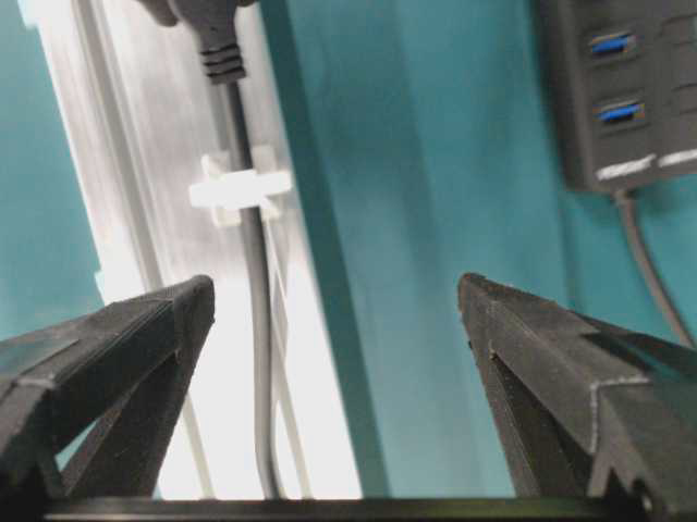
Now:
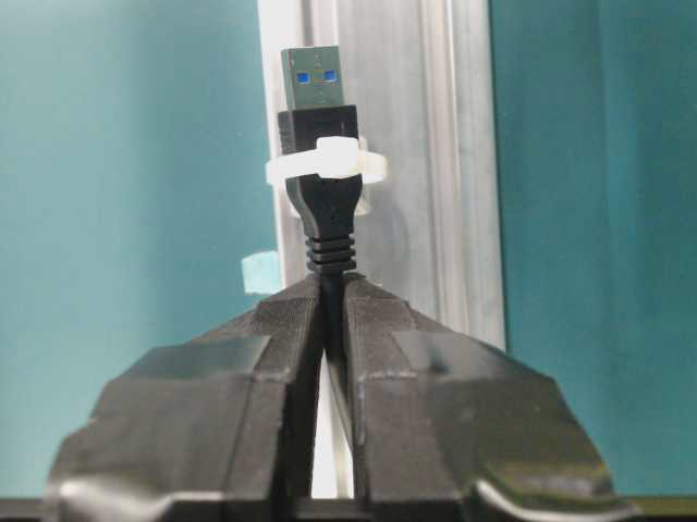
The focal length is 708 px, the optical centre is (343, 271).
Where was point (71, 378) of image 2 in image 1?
out of view
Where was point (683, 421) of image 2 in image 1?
[478, 116]
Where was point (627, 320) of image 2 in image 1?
[409, 21]
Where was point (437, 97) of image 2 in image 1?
out of view
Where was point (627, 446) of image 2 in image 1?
[427, 146]
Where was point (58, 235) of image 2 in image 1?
out of view
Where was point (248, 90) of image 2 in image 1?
out of view
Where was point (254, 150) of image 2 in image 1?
out of view
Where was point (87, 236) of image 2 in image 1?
out of view
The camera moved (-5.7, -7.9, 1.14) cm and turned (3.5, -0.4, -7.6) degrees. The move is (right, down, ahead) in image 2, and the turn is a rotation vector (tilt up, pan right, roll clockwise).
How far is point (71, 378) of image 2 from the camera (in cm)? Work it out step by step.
In image 1: out of view, so can't triangulate
Depth by eye ≈ 21.1 cm
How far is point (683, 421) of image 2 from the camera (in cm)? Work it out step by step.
In image 1: (478, 116)
Lens distortion: small
With the camera's turn undone = (478, 116) rotated by (-3.5, 0.4, 7.6) degrees = (498, 180)
Parallax in y = 180 − 421 = -241 px
Pixels from centre = 180 − 271 = -91 px
Depth = (focal length × move down − pixels from centre × move ahead) / parallax = (708 × (-7.9) − (-91) × 1.14) / (-241) = (-5593.2 − (-103.74)) / (-241) = -5489.46 / (-241) = 22.8 cm
